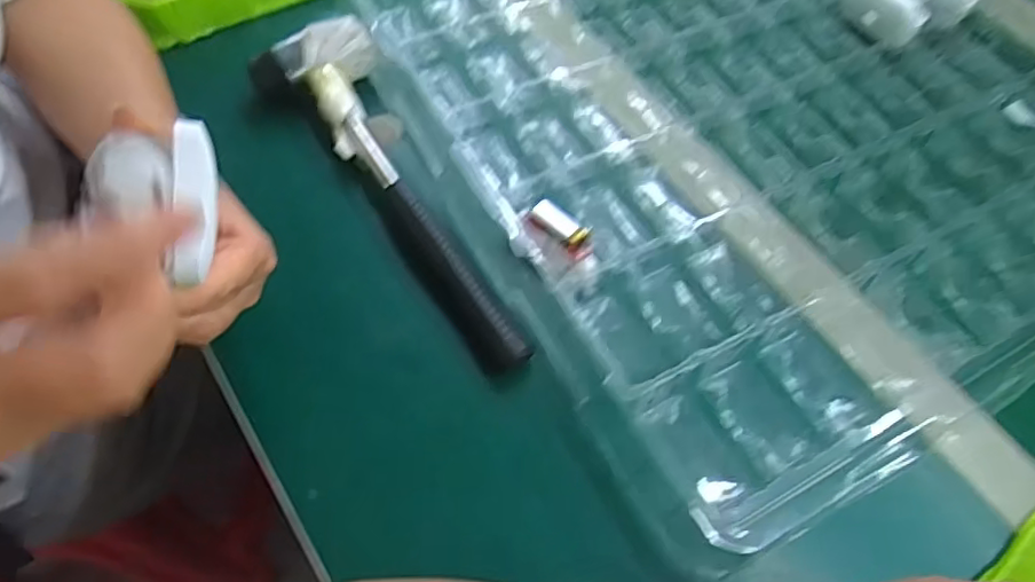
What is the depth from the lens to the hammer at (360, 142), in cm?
41.5
